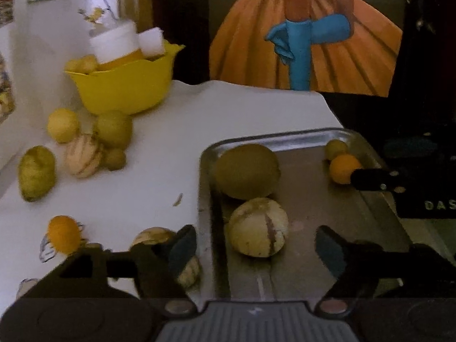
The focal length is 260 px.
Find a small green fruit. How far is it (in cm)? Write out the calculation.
Pixel: (336, 149)
Endpoints: (324, 153), (346, 143)
Size in pixels = sqrt((346 - 324)**2 + (153 - 143)**2) = 24 px
True size ~ 2.8 cm
Depth = focal length * true size / size in pixels = 260 * 2.8 / 24 = 30.3 cm
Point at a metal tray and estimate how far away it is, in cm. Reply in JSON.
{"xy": [300, 136], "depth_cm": 33.1}
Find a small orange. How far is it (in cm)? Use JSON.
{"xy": [64, 234], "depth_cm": 17.3}
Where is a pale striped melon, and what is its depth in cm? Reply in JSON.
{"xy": [258, 227], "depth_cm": 18.6}
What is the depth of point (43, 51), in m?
0.288
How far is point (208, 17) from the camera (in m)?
0.637
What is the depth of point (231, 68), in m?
0.734
